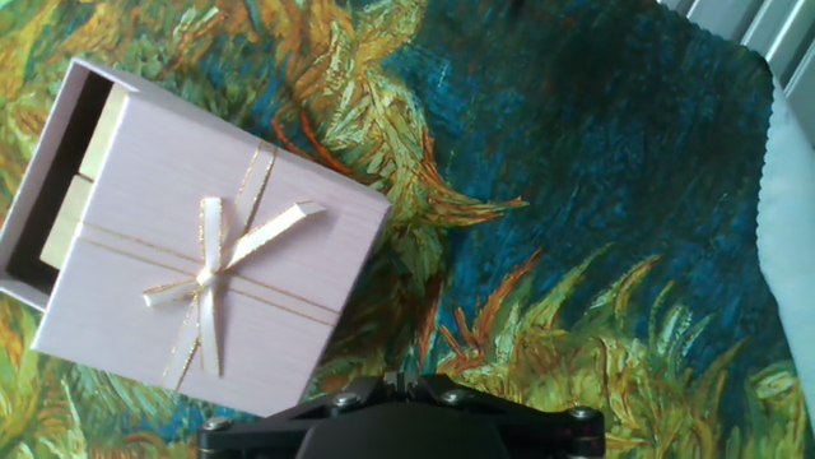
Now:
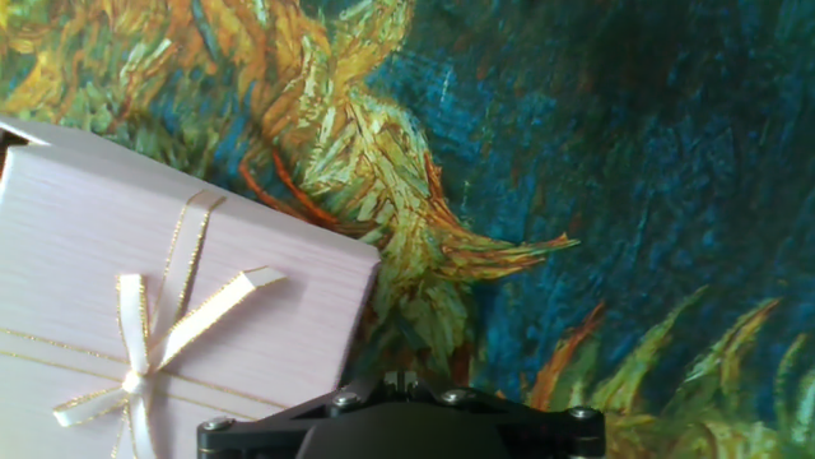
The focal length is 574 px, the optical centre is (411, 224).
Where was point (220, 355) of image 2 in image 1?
[270, 262]
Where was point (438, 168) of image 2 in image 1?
[432, 139]
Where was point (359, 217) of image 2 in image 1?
[368, 170]
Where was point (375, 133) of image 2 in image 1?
[385, 106]
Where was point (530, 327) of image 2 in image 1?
[487, 263]
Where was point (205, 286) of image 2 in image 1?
[265, 211]
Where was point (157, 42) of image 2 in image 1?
[206, 9]
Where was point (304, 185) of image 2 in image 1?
[325, 141]
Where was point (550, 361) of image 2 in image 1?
[498, 288]
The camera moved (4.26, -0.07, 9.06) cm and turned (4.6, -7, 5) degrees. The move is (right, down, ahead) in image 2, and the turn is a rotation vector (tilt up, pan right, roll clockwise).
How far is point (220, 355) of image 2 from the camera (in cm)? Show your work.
Same point in image 1: (270, 262)
Lens distortion: small
Corrected for the turn = (270, 262) rotated by (-4.6, 7, -5) degrees = (347, 316)
Shift in x = 347 - 220 = 127 px
Pixels from centre = 347 - 411 = -64 px
Depth = (focal length · move right - pixels from centre · move ahead) / shift = (574 · 4.26 - (-64) · 9.06) / 127 = (2445.24 - (-579.84)) / 127 = 3025.08 / 127 = 23.8 cm
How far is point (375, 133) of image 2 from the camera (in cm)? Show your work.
Same point in image 1: (385, 106)
Lens distortion: small
Corrected for the turn = (385, 106) rotated by (-4.6, 7, -5) degrees = (447, 153)
Shift in x = 447 - 375 = 72 px
Pixels from centre = 447 - 411 = 36 px
Depth = (focal length · move right - pixels from centre · move ahead) / shift = (574 · 4.26 - 36 · 9.06) / 72 = (2445.24 - 326.16) / 72 = 2119.08 / 72 = 29.4 cm
